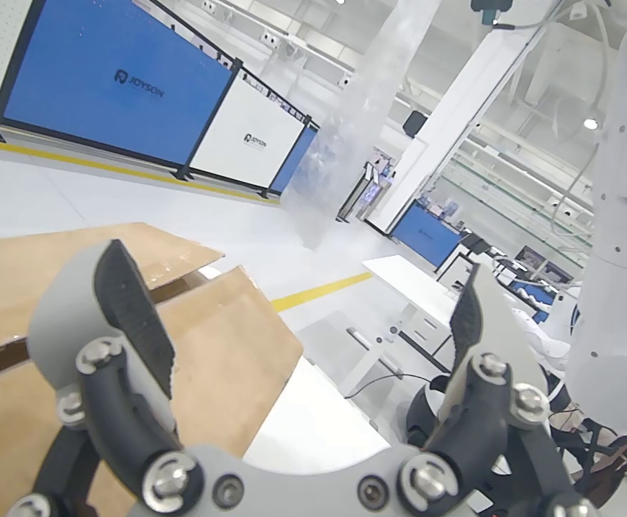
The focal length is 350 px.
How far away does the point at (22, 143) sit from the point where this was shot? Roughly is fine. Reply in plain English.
2.0 metres or so.
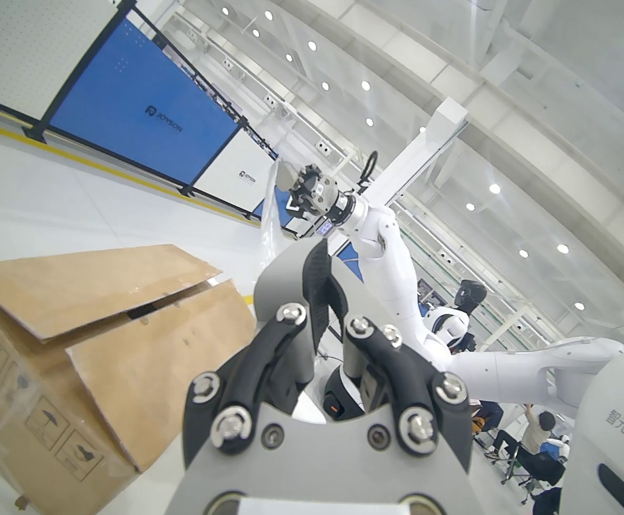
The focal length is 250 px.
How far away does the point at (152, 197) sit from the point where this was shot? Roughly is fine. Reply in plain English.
2.4 metres or so.
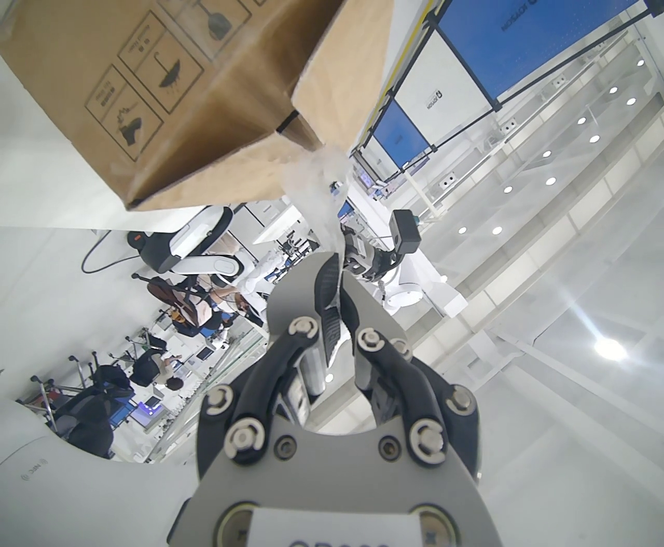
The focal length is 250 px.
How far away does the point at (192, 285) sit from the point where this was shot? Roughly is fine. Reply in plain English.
2.5 metres or so.
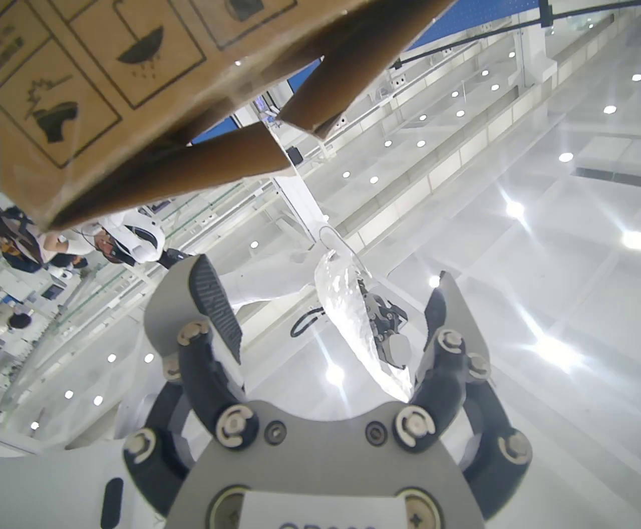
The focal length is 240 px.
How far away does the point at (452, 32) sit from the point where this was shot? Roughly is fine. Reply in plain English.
1.8 metres or so.
